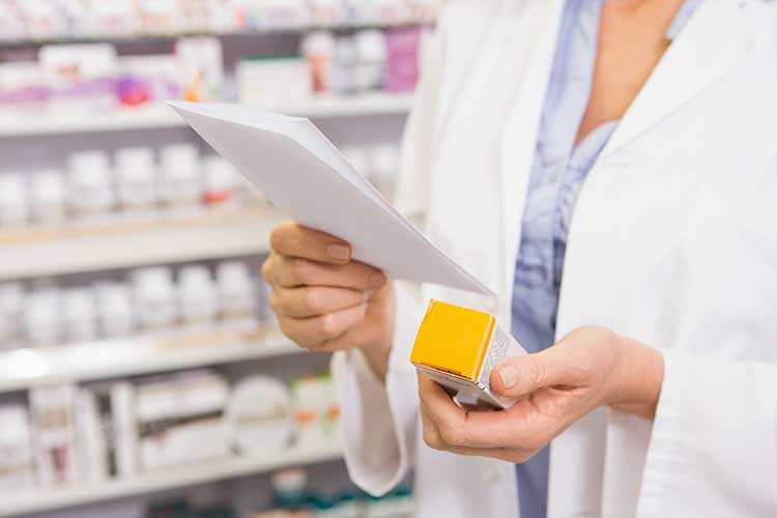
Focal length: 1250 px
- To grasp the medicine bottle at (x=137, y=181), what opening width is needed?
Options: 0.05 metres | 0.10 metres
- 0.05 metres
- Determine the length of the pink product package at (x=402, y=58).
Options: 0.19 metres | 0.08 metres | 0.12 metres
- 0.08 metres
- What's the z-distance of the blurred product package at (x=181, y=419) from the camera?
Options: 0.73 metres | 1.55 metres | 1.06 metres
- 1.55 metres
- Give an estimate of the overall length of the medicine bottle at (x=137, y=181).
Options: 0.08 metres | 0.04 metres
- 0.08 metres
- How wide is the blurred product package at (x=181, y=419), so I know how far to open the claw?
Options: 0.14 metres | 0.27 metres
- 0.14 metres
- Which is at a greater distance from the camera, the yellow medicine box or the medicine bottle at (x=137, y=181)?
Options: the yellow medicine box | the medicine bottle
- the medicine bottle
